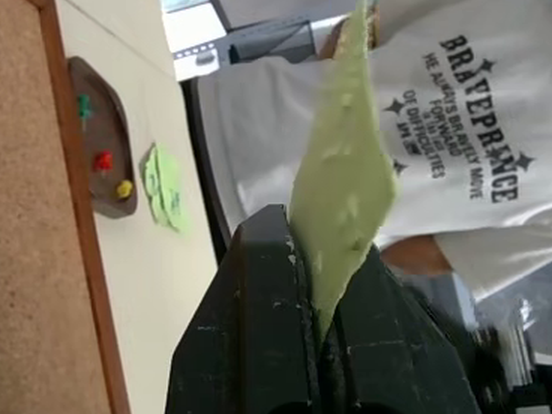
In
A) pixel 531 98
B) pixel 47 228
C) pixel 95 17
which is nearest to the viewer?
pixel 47 228

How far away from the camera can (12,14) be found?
26.9 centimetres

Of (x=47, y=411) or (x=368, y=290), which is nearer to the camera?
(x=368, y=290)

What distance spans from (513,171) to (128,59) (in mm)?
670

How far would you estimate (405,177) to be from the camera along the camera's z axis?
923 mm

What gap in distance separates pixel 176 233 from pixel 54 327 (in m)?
0.26

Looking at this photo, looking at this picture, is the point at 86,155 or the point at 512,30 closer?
the point at 86,155

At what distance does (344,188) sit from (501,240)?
0.99m

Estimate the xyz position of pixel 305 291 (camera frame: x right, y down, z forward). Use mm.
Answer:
(3, 10, 73)

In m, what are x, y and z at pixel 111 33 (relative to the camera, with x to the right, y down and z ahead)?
(-0.129, -0.136, 0.446)

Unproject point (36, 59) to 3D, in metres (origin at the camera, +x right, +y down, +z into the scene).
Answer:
(-0.122, -0.076, 0.288)

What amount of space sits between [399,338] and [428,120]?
0.89 meters

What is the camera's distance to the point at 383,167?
0.07 metres

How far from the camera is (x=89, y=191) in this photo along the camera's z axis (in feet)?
1.01

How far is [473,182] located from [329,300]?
2.991ft

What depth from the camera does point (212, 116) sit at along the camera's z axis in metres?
0.91

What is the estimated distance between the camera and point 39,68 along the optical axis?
288 millimetres

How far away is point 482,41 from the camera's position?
0.93 metres

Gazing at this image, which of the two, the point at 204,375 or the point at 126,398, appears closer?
the point at 204,375

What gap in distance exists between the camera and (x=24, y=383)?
8.50 inches

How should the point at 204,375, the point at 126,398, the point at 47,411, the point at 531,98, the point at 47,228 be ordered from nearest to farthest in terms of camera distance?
1. the point at 204,375
2. the point at 47,411
3. the point at 47,228
4. the point at 126,398
5. the point at 531,98

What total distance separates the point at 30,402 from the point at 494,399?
6.34 inches

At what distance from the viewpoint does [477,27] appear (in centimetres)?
93.6
